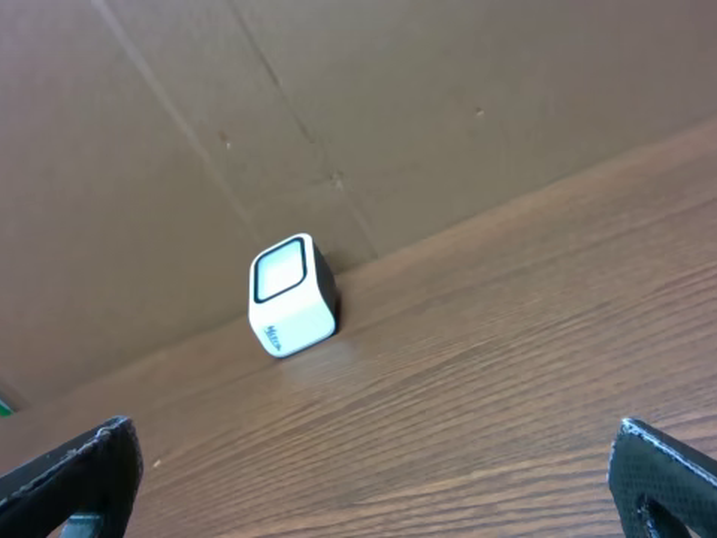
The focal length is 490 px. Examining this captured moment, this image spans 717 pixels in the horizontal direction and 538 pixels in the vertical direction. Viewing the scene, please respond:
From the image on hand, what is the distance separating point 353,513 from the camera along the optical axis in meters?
0.326

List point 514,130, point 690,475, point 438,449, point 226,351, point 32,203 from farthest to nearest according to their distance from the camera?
point 32,203 > point 226,351 > point 514,130 > point 438,449 > point 690,475

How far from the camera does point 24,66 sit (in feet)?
2.025

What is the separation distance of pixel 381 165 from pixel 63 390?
2.393 ft

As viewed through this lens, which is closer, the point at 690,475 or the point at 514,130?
the point at 690,475

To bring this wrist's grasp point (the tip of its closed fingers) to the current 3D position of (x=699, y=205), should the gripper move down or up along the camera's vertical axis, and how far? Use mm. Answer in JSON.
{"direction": "up", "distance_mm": 90}

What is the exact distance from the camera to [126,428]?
0.093 m

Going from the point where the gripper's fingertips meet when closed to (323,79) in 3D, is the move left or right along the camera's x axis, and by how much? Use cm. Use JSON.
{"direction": "left", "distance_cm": 4.4}

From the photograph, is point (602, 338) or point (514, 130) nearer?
point (602, 338)

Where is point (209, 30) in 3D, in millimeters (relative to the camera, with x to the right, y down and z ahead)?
(-172, -276, 562)

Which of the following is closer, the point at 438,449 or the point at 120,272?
the point at 438,449

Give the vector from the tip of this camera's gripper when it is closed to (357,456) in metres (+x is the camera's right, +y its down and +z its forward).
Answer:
(-0.003, 0.108, 0.275)

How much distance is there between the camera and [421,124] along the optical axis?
0.580 metres

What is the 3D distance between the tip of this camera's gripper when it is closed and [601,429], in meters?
0.242

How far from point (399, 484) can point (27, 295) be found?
0.763 m

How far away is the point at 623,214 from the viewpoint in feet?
1.497

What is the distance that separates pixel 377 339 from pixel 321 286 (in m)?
0.098

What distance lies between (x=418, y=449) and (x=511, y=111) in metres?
0.402

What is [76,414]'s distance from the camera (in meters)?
0.761

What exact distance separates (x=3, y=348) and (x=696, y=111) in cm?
113.0

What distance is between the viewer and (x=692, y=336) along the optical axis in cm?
30.3

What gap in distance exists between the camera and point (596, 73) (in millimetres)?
524

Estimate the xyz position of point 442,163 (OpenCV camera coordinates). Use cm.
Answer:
(10.6, -13.1, 60.0)

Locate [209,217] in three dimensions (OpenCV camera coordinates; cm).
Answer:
(-20.8, -7.3, 68.8)

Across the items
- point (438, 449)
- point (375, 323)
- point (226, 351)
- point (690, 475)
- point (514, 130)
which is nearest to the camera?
point (690, 475)

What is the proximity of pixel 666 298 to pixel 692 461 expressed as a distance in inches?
12.56

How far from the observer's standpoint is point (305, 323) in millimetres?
541
